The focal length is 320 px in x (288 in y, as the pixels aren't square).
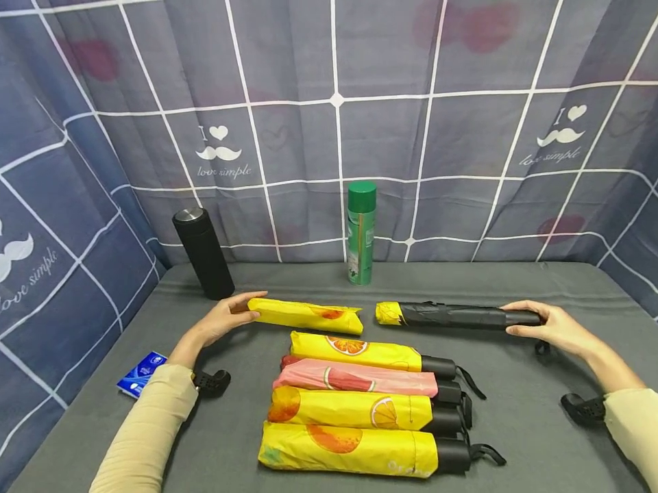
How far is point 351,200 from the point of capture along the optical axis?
0.575 m

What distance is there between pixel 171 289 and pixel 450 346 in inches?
23.52

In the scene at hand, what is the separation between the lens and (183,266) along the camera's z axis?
2.591 ft

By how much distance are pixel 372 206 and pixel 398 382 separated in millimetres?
321

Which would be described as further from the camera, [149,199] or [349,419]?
[149,199]

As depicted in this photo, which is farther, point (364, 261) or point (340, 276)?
point (340, 276)

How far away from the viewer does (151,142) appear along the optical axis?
1.905ft

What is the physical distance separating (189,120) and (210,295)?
1.272 ft

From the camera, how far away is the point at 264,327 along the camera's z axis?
603 millimetres

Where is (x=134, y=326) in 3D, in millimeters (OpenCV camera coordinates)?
(-392, 179, 621)

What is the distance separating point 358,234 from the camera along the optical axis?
60.9 cm

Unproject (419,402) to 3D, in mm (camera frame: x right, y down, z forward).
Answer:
(122, 233, 433)

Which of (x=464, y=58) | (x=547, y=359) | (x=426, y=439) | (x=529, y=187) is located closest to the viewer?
(x=426, y=439)

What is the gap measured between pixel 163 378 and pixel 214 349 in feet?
0.474

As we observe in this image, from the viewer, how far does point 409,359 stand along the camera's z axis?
500mm

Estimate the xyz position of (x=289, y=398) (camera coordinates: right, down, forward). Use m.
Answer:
(-0.056, 0.240, 0.448)

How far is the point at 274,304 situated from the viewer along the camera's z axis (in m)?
0.558

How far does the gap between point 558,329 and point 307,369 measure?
38.4cm

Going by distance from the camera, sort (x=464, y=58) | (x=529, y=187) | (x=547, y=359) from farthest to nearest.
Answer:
(x=529, y=187) > (x=547, y=359) > (x=464, y=58)

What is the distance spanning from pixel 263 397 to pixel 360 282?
312 millimetres

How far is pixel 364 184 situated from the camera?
0.563 metres

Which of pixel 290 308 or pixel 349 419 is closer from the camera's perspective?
pixel 349 419

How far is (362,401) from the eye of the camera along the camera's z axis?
0.438 metres
